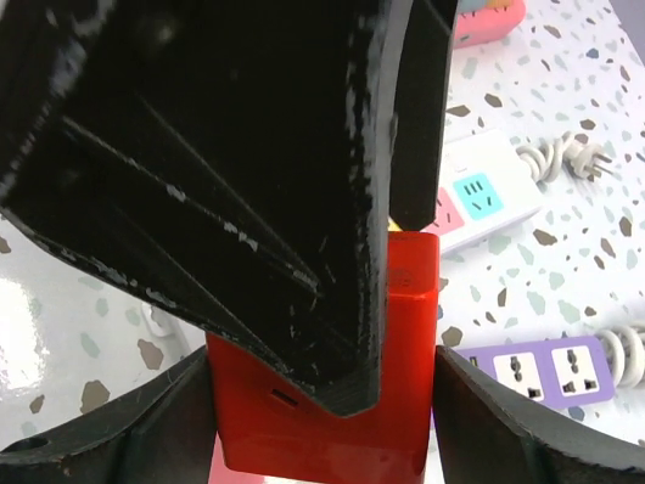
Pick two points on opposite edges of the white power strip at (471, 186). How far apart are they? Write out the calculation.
Physical size ≈ 7.8 cm
Edges: (452, 142), (491, 232)
Size in the image = √((491 − 452)² + (232 − 142)²) = 98 px
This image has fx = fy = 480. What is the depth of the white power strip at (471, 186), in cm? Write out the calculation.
Depth = focal length × physical size / size in the image = 480 × 7.8 / 98 = 38.2 cm
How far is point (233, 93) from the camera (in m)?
0.060
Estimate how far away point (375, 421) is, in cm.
11.9
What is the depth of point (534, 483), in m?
0.070
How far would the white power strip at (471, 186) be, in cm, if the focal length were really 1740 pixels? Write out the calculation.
Depth = focal length × physical size / size in the image = 1740 × 7.8 / 98 = 138.5 cm
